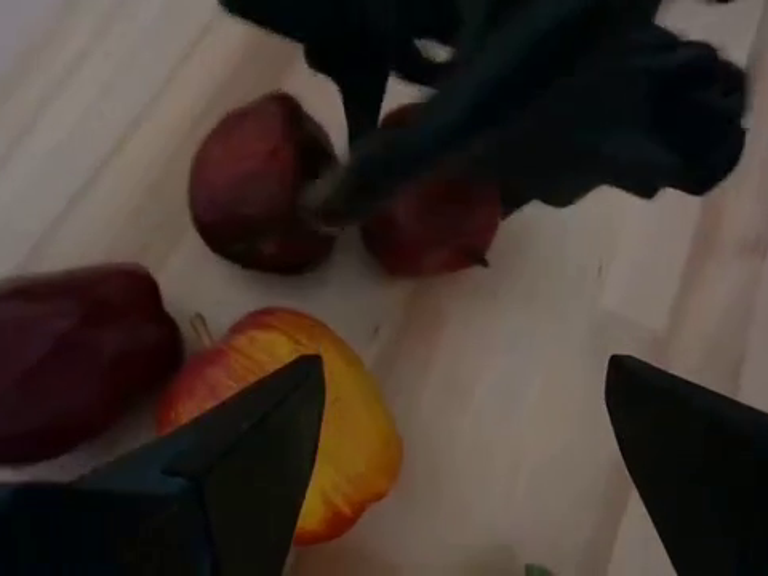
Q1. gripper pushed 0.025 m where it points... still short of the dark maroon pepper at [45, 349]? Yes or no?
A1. yes

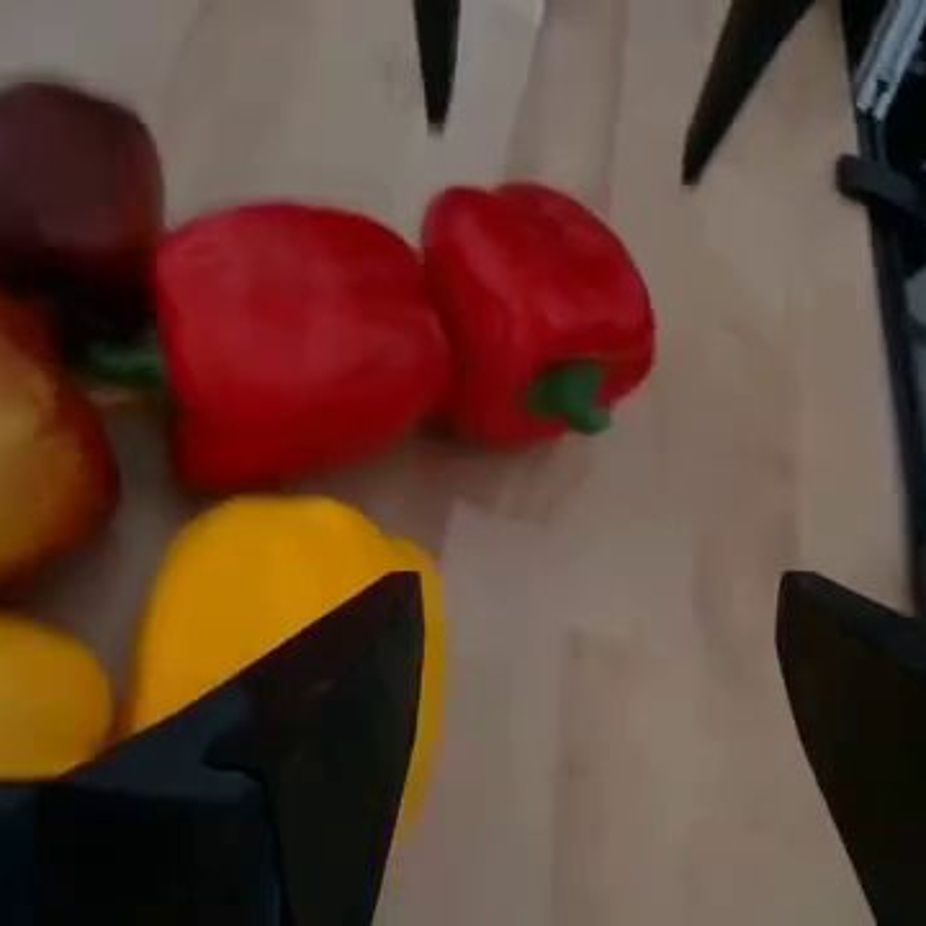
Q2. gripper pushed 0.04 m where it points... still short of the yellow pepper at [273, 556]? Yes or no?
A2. yes

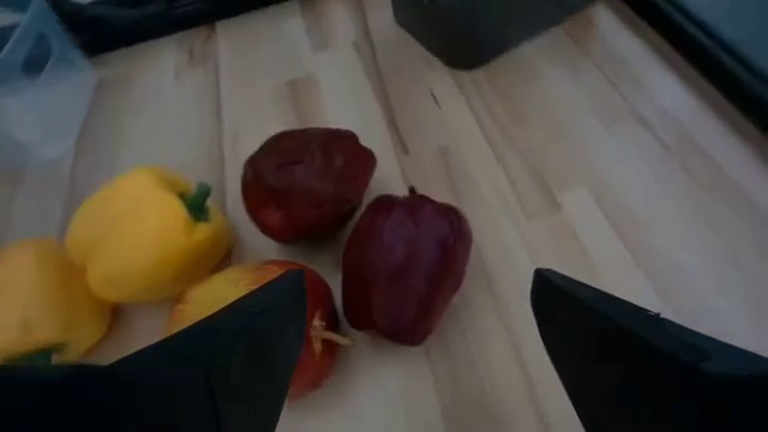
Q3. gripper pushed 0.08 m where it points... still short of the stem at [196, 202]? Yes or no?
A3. yes

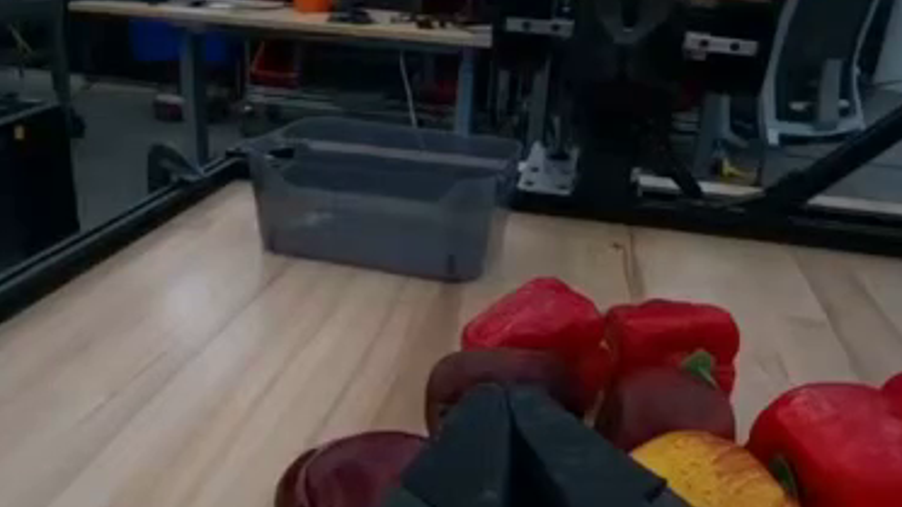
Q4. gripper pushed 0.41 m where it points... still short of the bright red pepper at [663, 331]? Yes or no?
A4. no

